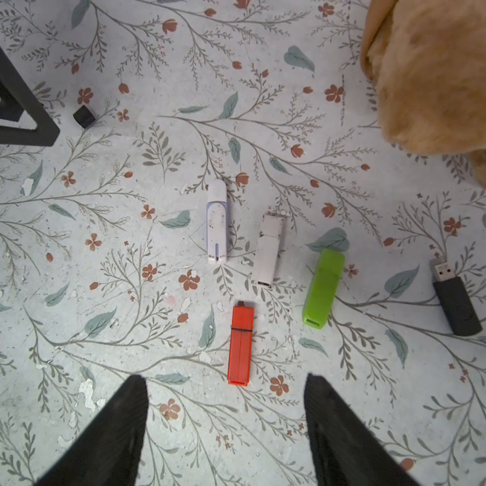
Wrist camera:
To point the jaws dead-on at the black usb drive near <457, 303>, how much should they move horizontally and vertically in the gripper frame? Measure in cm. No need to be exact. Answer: right 17 cm, down 4 cm
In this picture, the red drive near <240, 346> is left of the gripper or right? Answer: right
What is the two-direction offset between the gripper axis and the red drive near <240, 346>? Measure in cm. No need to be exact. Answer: right 1 cm, down 8 cm
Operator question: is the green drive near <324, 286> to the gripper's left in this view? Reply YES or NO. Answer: NO
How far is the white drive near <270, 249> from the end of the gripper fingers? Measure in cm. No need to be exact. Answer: 14 cm
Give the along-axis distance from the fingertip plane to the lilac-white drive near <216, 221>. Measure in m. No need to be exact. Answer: 0.15 m
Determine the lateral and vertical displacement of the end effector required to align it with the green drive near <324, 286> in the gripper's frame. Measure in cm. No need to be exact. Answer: right 8 cm, down 4 cm
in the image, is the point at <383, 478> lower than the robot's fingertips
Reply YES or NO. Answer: YES
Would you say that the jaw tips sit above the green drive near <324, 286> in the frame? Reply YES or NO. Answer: NO
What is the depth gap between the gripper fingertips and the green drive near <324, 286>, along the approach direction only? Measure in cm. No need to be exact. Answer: 11 cm
